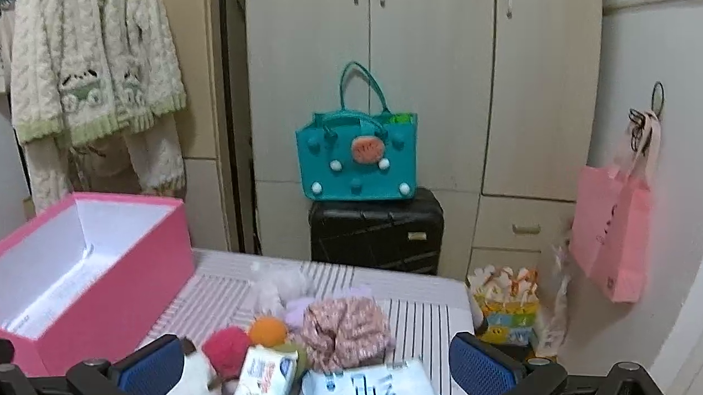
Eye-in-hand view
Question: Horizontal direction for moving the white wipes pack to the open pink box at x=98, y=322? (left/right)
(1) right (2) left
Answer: (2)

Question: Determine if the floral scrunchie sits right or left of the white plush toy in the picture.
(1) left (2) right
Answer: (2)

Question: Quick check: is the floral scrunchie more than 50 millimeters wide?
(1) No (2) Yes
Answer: (2)

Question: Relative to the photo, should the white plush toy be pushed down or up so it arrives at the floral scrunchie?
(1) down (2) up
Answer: (2)

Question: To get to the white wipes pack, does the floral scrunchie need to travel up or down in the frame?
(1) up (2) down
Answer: (2)

